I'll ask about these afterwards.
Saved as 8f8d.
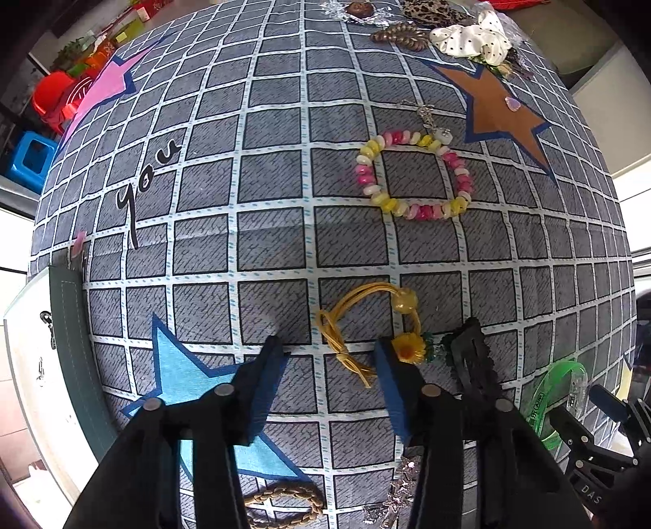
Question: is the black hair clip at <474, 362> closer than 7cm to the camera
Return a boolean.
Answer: False

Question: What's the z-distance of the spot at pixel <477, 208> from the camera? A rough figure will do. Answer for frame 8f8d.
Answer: Approx. 13cm.

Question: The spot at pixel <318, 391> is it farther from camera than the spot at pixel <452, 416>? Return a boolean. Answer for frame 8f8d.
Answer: True

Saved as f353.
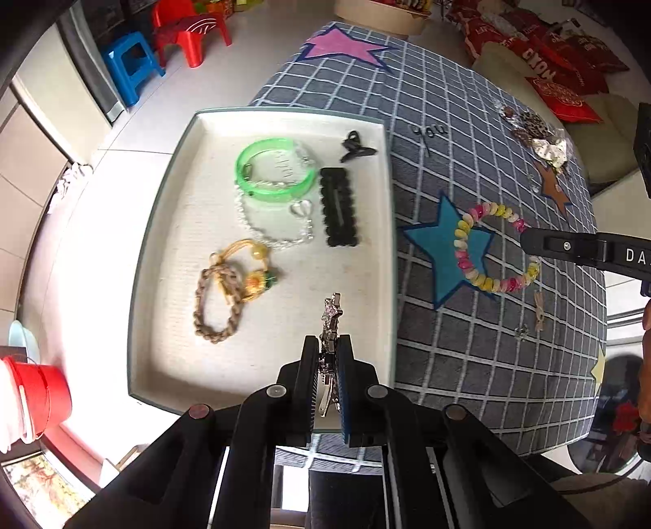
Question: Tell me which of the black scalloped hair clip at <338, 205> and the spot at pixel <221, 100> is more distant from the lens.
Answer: The spot at pixel <221, 100>.

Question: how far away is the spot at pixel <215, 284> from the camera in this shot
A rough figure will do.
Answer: Approx. 19cm.

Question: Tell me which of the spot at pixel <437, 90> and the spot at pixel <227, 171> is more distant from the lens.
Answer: The spot at pixel <437, 90>.

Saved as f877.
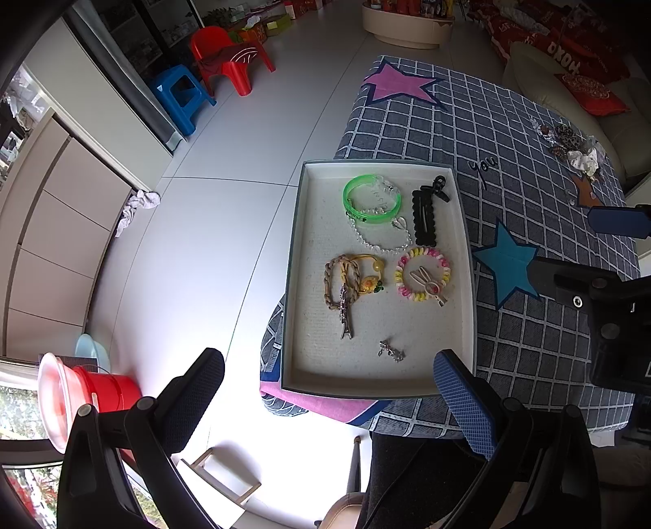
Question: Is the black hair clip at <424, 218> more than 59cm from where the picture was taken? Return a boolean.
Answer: False

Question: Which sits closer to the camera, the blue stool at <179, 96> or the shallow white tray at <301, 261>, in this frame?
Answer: The shallow white tray.

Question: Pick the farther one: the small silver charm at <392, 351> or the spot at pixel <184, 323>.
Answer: The spot at pixel <184, 323>.

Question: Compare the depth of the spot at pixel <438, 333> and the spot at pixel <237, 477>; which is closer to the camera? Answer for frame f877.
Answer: The spot at pixel <438, 333>.

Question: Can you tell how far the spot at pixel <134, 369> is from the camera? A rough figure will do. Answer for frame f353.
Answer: Approx. 15cm.

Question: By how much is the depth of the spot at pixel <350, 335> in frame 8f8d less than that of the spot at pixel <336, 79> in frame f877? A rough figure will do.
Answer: 108cm.

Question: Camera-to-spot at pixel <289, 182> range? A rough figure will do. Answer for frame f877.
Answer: Approx. 102cm.

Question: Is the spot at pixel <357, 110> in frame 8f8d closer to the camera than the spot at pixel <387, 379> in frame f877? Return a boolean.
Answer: True

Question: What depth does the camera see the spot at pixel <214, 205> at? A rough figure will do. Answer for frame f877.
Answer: Approx. 104cm.

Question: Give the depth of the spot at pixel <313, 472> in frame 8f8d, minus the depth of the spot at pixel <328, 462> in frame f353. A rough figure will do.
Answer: -6cm.

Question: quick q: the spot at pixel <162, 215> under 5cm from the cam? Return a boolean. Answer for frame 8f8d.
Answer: False

